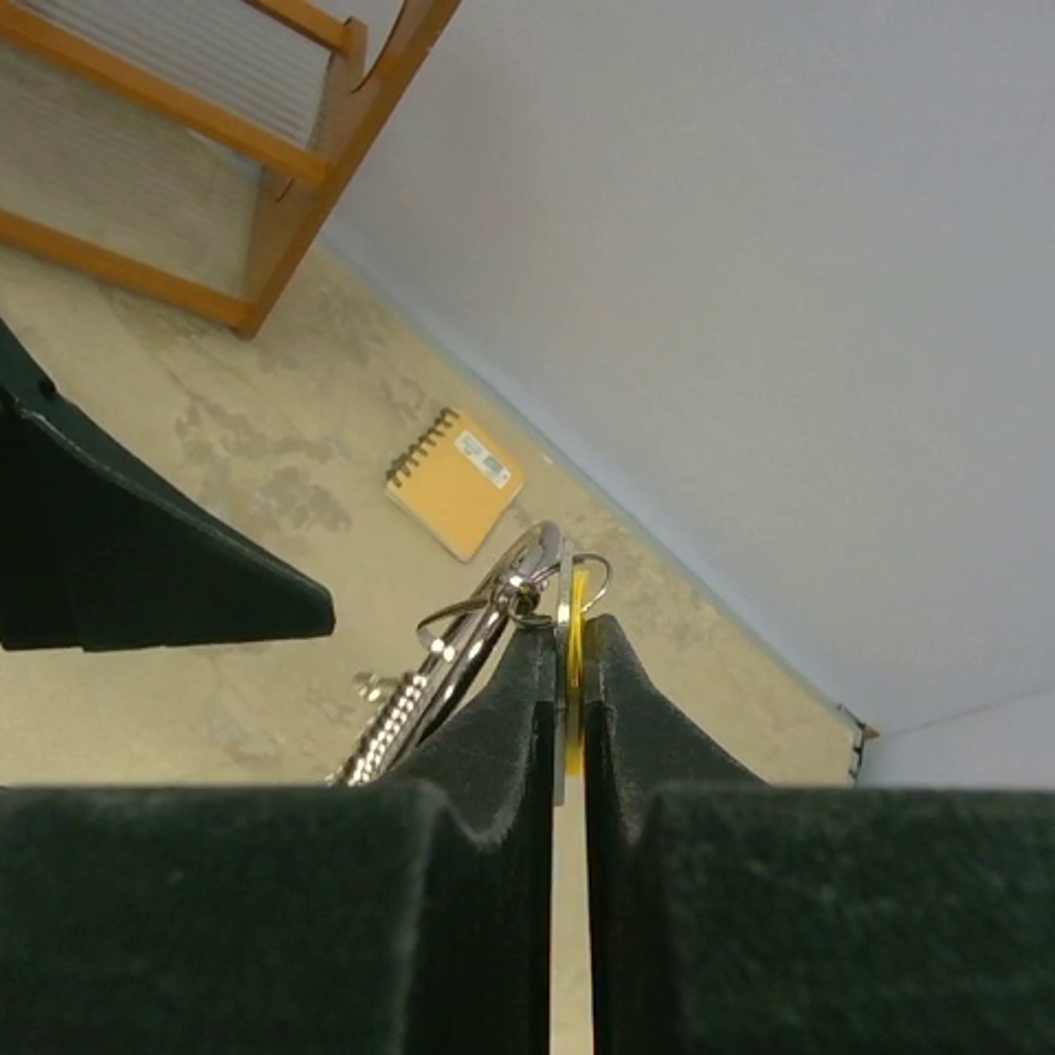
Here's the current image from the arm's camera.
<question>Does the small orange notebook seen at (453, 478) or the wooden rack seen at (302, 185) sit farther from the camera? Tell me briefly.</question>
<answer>I think the small orange notebook.</answer>
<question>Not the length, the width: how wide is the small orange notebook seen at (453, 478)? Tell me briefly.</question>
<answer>It's about 83 millimeters across.</answer>
